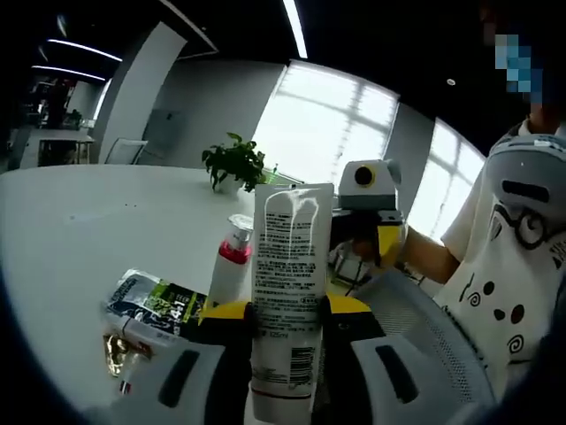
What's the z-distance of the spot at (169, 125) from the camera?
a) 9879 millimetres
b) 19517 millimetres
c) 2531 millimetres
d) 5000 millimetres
c)
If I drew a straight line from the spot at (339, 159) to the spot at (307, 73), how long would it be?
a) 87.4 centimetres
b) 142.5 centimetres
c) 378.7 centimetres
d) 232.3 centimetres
b)
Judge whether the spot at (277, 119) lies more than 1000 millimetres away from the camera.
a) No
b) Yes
b)
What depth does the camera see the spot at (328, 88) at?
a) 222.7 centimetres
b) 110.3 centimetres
a)
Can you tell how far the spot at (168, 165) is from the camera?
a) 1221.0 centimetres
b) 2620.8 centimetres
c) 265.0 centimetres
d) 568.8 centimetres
c)
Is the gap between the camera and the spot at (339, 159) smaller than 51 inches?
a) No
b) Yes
a)
